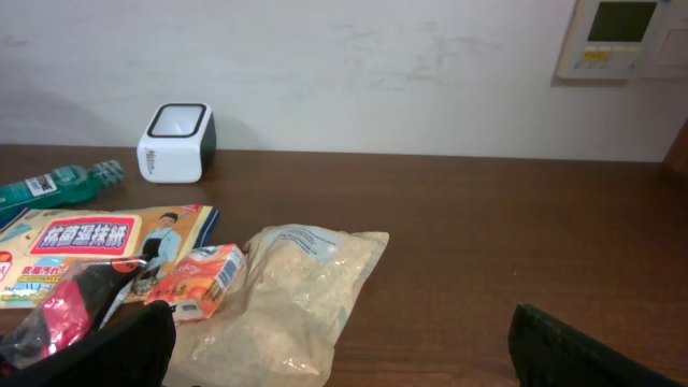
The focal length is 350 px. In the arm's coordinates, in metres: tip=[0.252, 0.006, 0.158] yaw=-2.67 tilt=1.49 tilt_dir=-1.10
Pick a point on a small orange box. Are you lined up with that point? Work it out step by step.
Small orange box: pixel (209, 273)
Spot straight below the gripper: below the picture
Error right in the picture ≈ -0.109 m
Error up in the picture ≈ 0.154 m
Picture right, in the arm's axes = (cos(yaw), sin(yaw)) = (cos(-2.67), sin(-2.67)) = (-0.891, -0.454)
Picture up, in the arm's axes = (-sin(yaw), cos(yaw)) = (0.454, -0.891)
Move = error right × picture right + error up × picture up = -0.109 × (-0.891, -0.454) + 0.154 × (0.454, -0.891) = (0.167, -0.088) m
Target = tip + move = (0.252, 0.006) + (0.167, -0.088) = (0.419, -0.082) m
Length of the move = √(0.167² + (-0.088)²) = 0.189 m
Lined up (within 0.02 m)? 0.189 ≥ 0.02, so no
